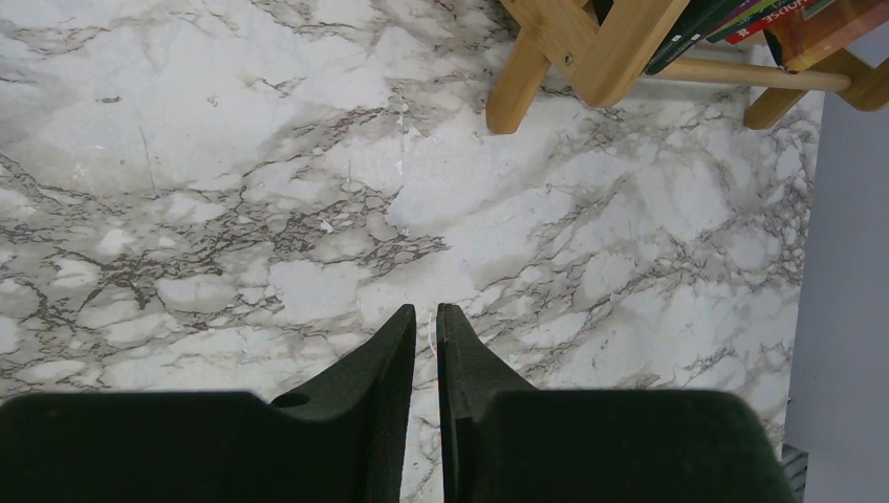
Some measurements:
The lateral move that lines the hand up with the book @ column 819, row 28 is 27.9 cm right.
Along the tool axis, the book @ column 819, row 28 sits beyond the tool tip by 25.3 cm.
